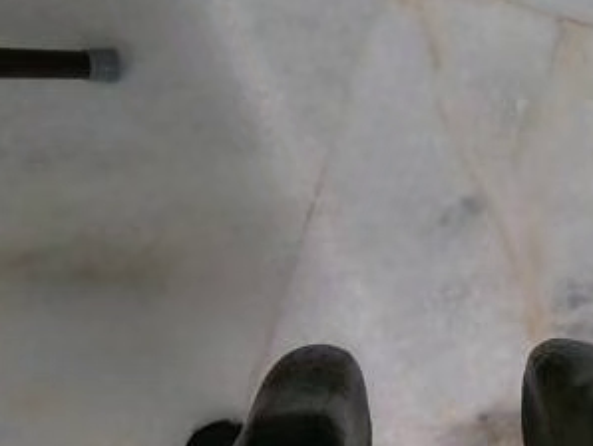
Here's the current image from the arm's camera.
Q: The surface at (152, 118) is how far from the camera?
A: 68.9 centimetres.
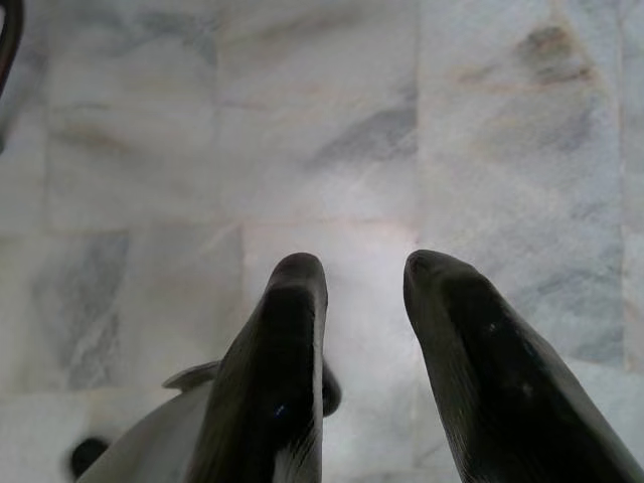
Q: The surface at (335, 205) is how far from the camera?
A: 65.2 centimetres.
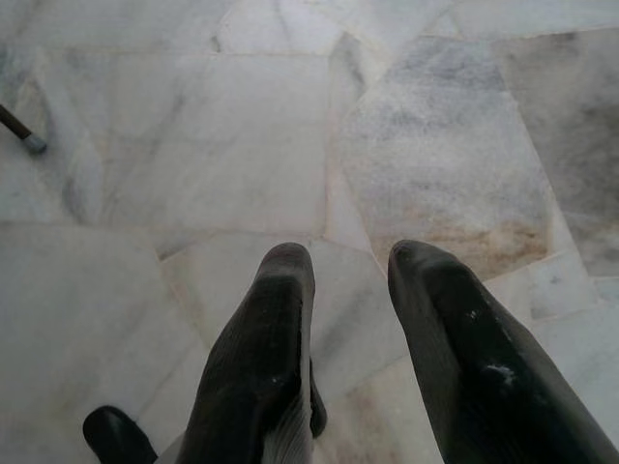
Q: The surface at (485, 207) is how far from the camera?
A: 67.7 centimetres.
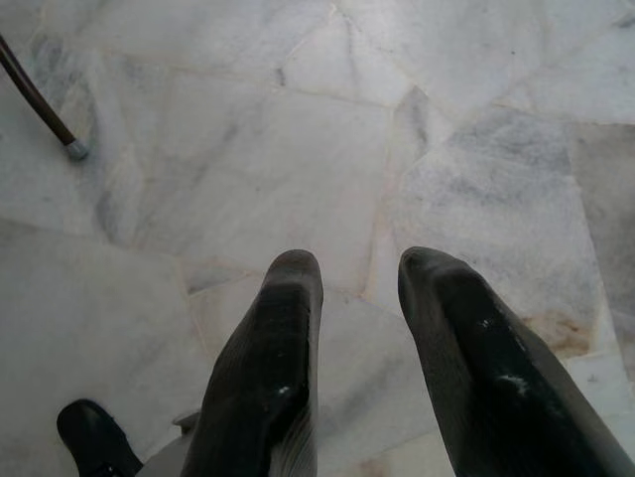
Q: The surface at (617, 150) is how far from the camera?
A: 69.5 centimetres.
